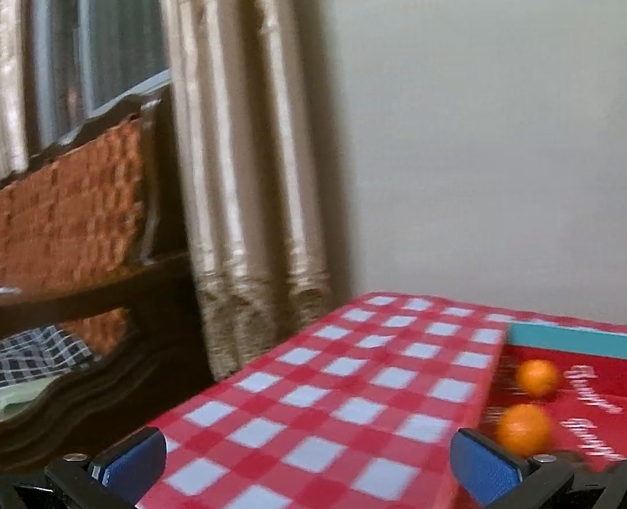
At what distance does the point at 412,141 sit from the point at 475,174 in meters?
0.103

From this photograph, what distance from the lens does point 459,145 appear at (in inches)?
22.23

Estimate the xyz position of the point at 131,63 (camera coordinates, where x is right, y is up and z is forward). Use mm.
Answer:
(-605, 675, 1294)

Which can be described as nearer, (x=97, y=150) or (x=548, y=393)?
(x=548, y=393)

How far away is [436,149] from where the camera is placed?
0.585 metres

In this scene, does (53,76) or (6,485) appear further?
(53,76)

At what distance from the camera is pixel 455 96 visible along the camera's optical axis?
21.69 inches

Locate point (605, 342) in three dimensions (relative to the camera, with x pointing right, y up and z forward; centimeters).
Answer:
(24.0, -6.1, 29.3)

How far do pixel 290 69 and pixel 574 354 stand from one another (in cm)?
52.7

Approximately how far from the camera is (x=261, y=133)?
63.5 centimetres

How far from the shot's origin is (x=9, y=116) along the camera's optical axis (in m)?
1.435

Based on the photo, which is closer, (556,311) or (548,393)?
(548,393)

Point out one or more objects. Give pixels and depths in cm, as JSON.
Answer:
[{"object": "wooden bench", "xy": [37, 297], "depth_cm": 51.7}]

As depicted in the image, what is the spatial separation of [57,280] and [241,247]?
24.10 inches

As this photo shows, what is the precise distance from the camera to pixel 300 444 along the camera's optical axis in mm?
289

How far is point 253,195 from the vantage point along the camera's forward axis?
62.3cm

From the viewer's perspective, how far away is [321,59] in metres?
0.657

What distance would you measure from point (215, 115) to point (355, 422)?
474 millimetres
